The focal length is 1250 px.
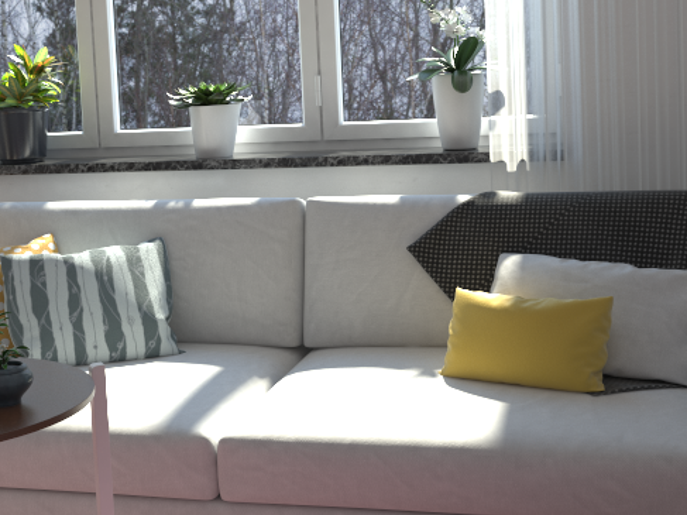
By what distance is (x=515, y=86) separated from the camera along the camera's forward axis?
11.4 ft

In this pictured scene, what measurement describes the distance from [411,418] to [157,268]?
977mm

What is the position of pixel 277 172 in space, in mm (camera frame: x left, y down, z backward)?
(199, -254, -3744)

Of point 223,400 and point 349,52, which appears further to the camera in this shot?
point 349,52

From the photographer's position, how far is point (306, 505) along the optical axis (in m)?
2.69

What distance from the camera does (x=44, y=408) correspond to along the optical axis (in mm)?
2016

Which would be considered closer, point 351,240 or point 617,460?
point 617,460

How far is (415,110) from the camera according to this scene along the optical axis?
3.88 m

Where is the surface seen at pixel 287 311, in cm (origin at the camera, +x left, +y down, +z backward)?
(15, 14, -339)

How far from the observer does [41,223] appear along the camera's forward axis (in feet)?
11.7

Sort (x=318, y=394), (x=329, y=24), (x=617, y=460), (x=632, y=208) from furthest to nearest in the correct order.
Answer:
(x=329, y=24)
(x=632, y=208)
(x=318, y=394)
(x=617, y=460)

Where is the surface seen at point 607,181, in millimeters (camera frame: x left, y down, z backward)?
(-715, -210, -3464)

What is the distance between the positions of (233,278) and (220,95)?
2.09ft

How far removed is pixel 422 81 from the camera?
386 centimetres

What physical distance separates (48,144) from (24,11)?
457 mm

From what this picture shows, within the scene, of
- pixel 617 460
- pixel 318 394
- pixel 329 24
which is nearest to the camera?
pixel 617 460

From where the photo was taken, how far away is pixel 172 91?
13.3 feet

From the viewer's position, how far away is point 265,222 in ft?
11.2

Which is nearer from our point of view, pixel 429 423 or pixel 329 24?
pixel 429 423

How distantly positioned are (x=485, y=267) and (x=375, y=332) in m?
0.34

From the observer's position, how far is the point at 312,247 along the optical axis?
11.1 feet

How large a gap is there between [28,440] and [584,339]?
1.25m

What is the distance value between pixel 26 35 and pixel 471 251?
1.80 metres
